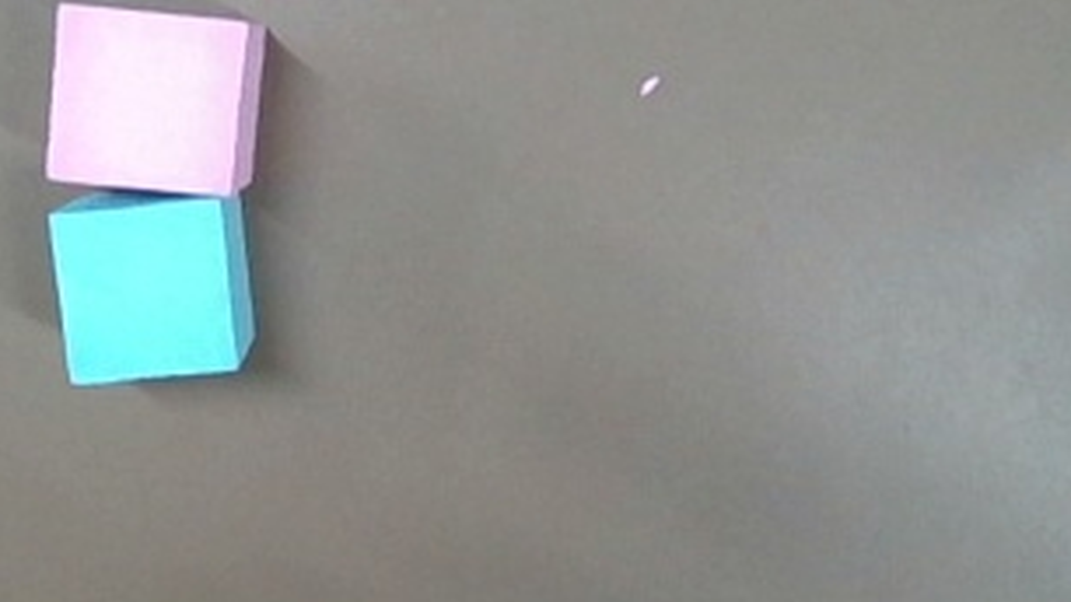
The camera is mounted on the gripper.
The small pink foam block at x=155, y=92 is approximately 6.8 cm in width.
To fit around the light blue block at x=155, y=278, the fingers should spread 6.3 cm.
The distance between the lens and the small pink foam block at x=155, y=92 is 45.6 cm.
